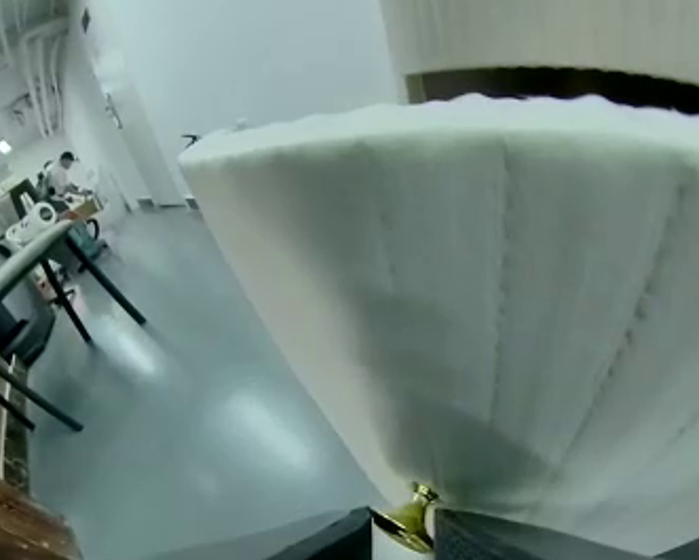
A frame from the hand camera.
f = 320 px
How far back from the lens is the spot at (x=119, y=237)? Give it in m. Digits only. 2.62
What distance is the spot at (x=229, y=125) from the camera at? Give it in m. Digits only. 1.45
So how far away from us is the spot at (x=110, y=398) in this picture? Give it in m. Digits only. 0.82
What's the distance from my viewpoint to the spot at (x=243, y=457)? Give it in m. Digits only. 0.54
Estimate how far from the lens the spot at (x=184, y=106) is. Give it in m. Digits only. 1.65
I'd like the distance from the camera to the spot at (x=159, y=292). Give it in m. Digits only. 1.31
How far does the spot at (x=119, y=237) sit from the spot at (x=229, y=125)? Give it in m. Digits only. 1.88
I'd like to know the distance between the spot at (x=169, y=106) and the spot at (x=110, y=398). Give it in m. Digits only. 1.69
